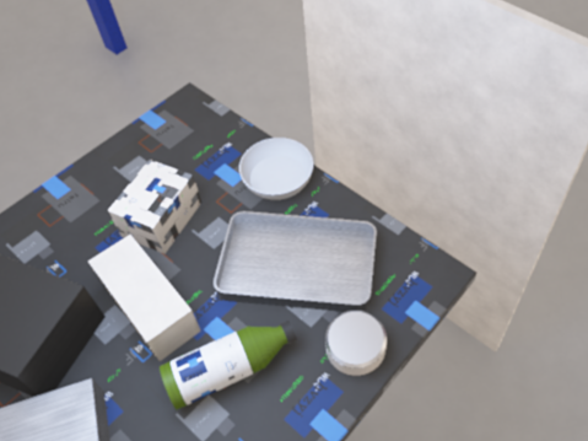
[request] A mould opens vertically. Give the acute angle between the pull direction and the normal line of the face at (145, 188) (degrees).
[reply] 0 deg
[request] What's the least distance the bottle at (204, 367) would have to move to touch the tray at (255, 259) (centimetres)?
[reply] 4 cm
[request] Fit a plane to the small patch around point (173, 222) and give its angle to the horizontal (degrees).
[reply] 90 deg
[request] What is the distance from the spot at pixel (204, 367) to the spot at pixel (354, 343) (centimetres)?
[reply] 20 cm
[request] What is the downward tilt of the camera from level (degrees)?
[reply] 55 deg
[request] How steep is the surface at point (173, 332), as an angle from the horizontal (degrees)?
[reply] 89 deg
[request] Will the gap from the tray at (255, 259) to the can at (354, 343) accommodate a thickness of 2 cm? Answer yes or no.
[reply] no
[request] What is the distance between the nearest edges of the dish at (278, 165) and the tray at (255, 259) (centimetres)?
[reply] 3 cm
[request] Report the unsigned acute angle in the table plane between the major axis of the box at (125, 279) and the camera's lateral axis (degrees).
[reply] 51 deg
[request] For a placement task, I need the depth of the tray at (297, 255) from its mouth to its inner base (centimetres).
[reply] 2 cm
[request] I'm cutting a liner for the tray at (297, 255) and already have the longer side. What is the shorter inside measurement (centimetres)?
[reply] 14 cm
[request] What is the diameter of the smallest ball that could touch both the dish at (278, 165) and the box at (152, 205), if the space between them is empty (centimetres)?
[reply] 7 cm
